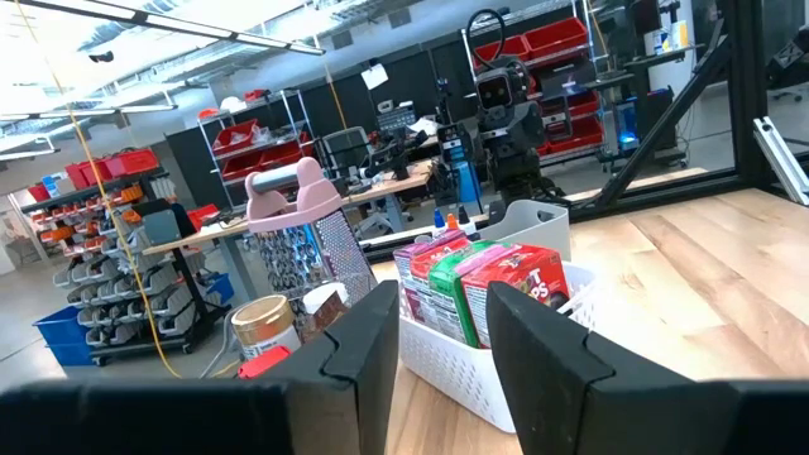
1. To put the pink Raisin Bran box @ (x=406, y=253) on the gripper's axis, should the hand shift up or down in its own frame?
down
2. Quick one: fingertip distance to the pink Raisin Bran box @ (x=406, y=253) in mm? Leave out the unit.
313
